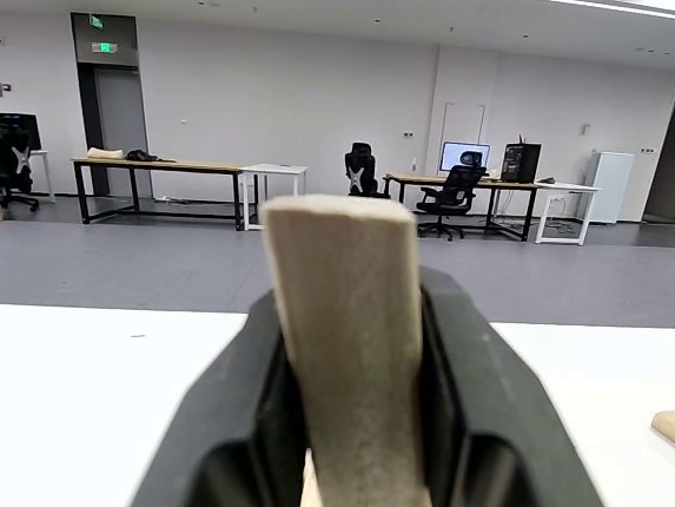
[request] Who's closer to the camera, the leg at pixel (349, 344) or the spot at pixel (656, 369)?
[reply] The leg at pixel (349, 344).
[request] Okay, how far behind the spot at pixel (375, 387) does the spot at pixel (624, 415) sit?
[reply] 0.279 m.
[request] In three-dimensional space, how far apart are the spot at pixel (624, 415) and the leg at pixel (349, 344)?
[reply] 0.425 m.
[request] farther from camera: the spot at pixel (395, 482) or the spot at pixel (127, 356)?
[reply] The spot at pixel (127, 356).
[request] Give an estimate of the distance between the spot at pixel (375, 387) and the spot at pixel (656, 369).
[reply] 0.542 m.
